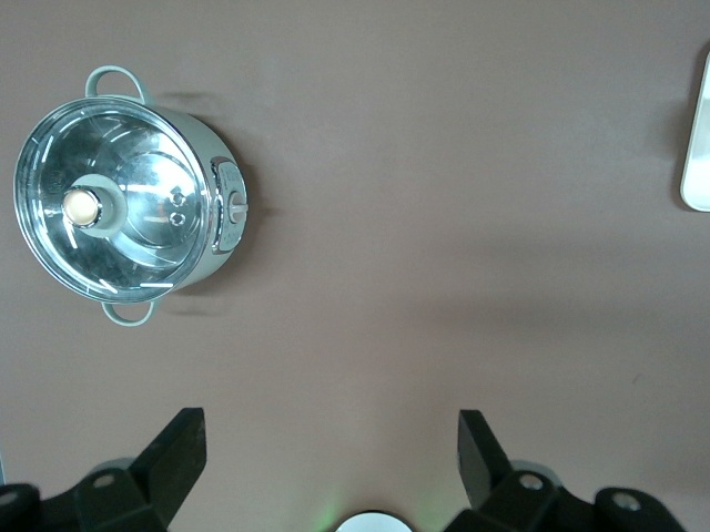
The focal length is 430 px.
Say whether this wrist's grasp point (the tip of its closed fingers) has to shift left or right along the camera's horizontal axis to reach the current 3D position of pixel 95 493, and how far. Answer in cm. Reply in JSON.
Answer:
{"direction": "left", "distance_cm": 5.3}

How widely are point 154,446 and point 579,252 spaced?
1.999ft

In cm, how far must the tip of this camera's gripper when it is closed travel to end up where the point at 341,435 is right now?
56.0

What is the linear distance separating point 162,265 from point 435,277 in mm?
375

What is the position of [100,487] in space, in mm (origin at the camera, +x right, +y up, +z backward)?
(-63, -53, -104)

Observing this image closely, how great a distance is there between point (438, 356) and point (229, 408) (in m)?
0.346

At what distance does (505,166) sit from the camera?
0.586m

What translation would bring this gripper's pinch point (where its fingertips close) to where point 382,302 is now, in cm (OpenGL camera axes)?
(4.5, 1.6, -47.4)

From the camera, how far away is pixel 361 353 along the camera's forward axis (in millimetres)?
656

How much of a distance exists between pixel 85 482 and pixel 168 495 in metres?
0.026

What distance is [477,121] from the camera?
577 millimetres

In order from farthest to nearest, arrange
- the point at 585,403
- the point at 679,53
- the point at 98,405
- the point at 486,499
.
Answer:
the point at 98,405
the point at 585,403
the point at 679,53
the point at 486,499

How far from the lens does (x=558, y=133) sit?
572 mm

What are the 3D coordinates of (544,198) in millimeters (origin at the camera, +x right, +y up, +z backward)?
(256, 99, -591)

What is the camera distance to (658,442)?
25.58 inches

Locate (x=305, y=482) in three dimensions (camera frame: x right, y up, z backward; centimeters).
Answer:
(-8.8, -35.2, -71.0)

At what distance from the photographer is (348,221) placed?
617 millimetres

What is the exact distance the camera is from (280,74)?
0.583 meters

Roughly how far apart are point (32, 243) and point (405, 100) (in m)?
0.502

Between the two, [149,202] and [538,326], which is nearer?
[149,202]

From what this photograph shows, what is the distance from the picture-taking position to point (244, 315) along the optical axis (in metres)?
0.658

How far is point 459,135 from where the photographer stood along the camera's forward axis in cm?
58.2

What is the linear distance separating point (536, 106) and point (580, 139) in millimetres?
74

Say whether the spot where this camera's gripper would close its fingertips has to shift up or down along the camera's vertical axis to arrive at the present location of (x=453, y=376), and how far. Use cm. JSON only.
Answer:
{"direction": "down", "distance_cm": 9.8}

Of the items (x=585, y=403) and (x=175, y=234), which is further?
(x=585, y=403)

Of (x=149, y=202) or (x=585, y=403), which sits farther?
(x=585, y=403)

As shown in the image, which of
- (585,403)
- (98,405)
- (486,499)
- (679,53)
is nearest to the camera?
(486,499)
